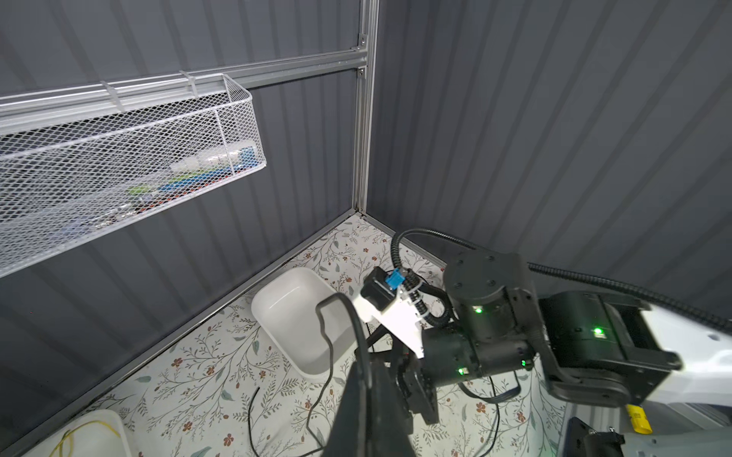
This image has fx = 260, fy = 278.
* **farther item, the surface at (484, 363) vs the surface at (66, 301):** the surface at (66, 301)
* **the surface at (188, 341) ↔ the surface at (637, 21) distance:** 0.956 meters
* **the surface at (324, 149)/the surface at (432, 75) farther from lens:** the surface at (324, 149)
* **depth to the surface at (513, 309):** 0.217 meters
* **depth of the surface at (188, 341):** 0.568 meters
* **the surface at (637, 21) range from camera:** 0.368 meters
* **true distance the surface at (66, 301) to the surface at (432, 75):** 0.798 meters
